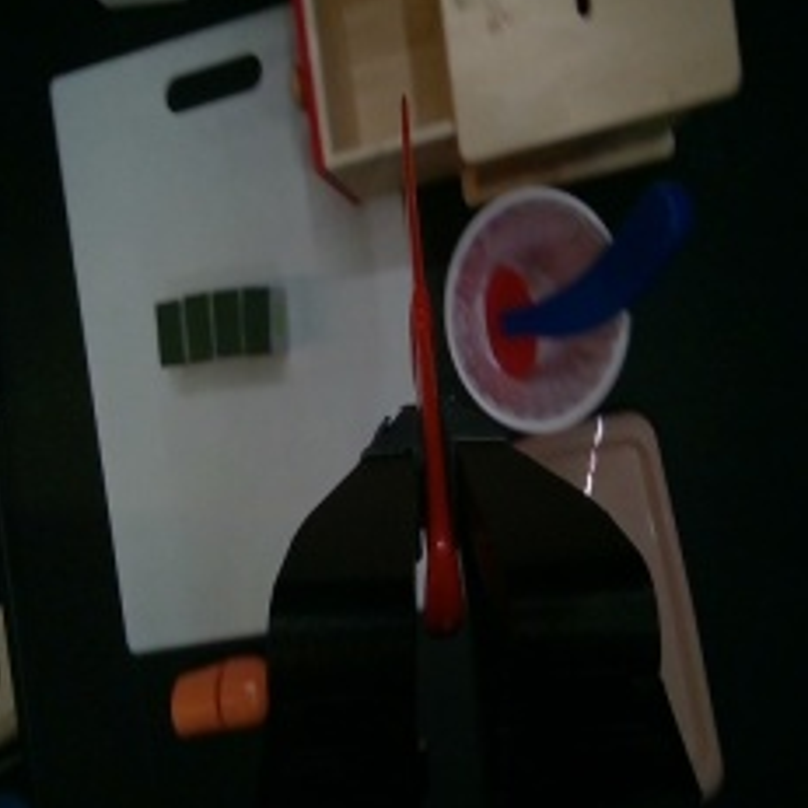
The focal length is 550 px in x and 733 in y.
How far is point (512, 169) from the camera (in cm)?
33.2
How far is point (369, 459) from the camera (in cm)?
10.7
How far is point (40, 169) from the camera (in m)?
0.45
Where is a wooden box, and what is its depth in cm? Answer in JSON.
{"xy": [526, 47], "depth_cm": 30.0}
